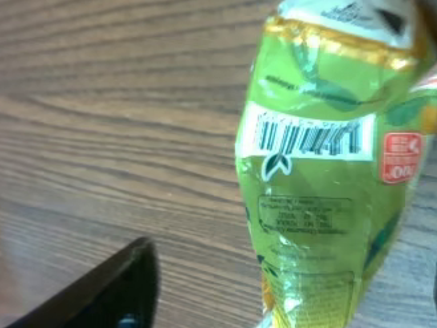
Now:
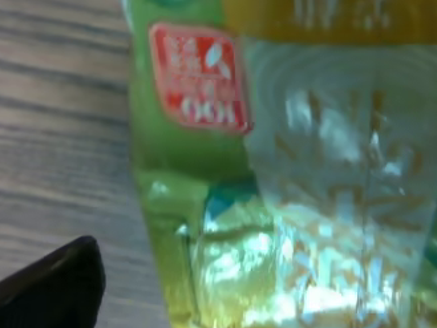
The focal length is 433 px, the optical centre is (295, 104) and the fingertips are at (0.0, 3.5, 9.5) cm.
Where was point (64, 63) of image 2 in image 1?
[235, 178]
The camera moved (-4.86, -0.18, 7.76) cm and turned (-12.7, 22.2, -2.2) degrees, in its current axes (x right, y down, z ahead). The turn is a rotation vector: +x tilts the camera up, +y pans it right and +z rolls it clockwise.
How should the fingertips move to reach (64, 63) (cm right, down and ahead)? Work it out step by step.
In image 1: (235, 178)
Lens distortion: small, but there's too little parallax to triangulate reliably
Depth by eye: about 9.1 cm
Right of the camera = (x - centre x) * depth / focal length = (64 - 295) * 9.1 / 433 = -4.9 cm
Down from the camera = (y - centre y) * depth / focal length = (63 - 104) * 9.1 / 433 = -0.9 cm
Offset = (right, down, depth) - fingertips = (-4.9, -0.9, 9.1) - (0.0, 3.5, 9.5) = (-4.9, -4.4, -0.4) cm
If I closed now, would that point be between the fingertips? no
